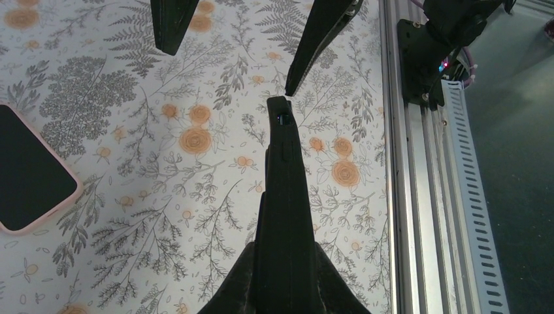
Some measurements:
Of pixel (419, 63) and the dark handset near (282, 196), the one farther from the camera is pixel (419, 63).
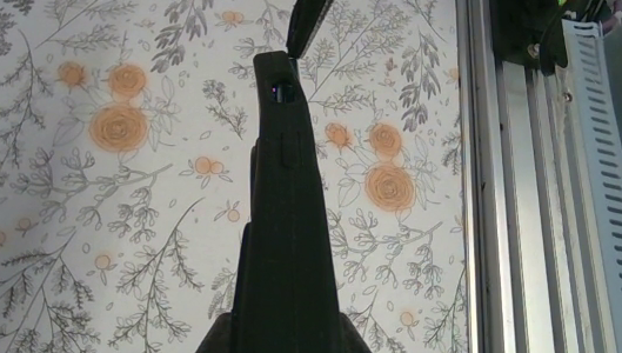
Of the aluminium rail near (526, 231) and pixel (313, 282), the one farther from the camera is the aluminium rail near (526, 231).
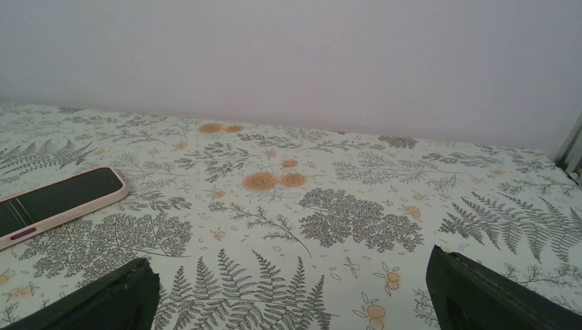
Of the salmon-pink phone case near (69, 214) and pixel (182, 78), the one farther from the camera is pixel (182, 78).
